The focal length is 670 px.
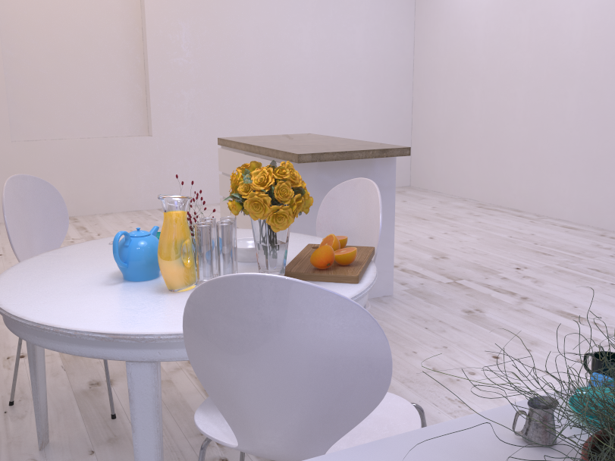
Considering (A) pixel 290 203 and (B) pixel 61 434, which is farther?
(B) pixel 61 434

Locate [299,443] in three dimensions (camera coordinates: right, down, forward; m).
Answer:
(-0.01, 0.42, 1.30)

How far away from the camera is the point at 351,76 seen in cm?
715

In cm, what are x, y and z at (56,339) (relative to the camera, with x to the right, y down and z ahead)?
(-60, 26, 160)

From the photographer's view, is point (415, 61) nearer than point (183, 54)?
No

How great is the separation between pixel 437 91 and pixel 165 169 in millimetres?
2958

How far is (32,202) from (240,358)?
1736mm

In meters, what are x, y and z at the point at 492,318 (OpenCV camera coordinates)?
(0.94, 0.45, 3.42)

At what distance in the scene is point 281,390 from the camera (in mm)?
1266

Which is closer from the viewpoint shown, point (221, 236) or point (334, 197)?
point (221, 236)

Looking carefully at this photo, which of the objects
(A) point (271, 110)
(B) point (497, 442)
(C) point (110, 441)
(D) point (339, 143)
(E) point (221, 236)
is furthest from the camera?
(A) point (271, 110)

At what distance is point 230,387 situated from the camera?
1322mm

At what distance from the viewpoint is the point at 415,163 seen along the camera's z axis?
762 cm

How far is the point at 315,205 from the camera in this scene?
348 centimetres

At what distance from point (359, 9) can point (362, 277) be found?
5678 millimetres

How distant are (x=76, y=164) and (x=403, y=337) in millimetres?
4004

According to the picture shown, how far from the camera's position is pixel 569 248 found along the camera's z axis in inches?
191

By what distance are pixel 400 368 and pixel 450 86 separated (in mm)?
4723

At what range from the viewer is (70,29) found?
5955 mm

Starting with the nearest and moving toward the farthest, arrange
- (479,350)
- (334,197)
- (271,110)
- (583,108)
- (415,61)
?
(334,197)
(479,350)
(583,108)
(271,110)
(415,61)

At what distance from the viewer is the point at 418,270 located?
14.1ft

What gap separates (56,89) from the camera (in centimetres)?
599

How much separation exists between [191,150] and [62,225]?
380 cm
